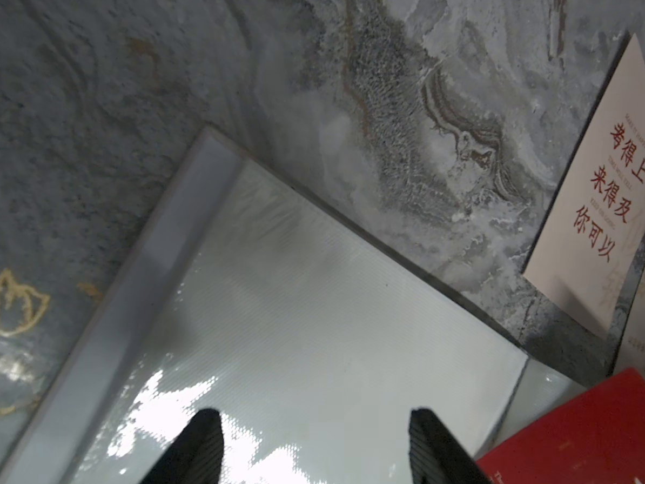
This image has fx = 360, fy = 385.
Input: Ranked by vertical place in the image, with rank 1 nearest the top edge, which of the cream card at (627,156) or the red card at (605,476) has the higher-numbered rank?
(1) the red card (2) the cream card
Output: 1
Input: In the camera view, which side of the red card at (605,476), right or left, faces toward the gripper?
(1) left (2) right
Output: 1
